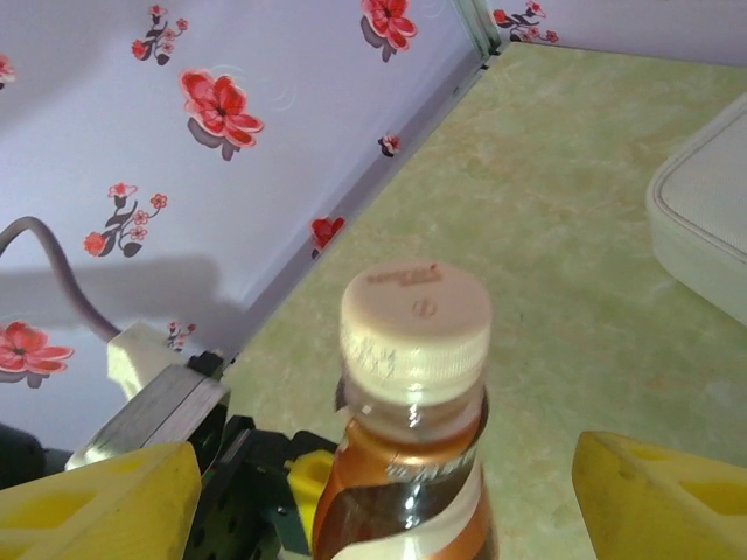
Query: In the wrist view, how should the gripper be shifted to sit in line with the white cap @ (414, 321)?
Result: 0.2 in to the right and 1.1 in up in the gripper's own frame.
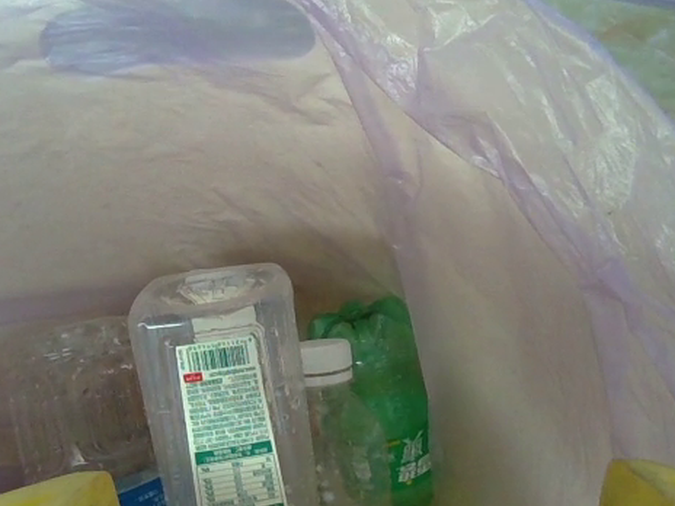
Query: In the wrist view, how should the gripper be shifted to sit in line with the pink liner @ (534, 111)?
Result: 1.8 in to the right and 1.9 in up in the gripper's own frame.
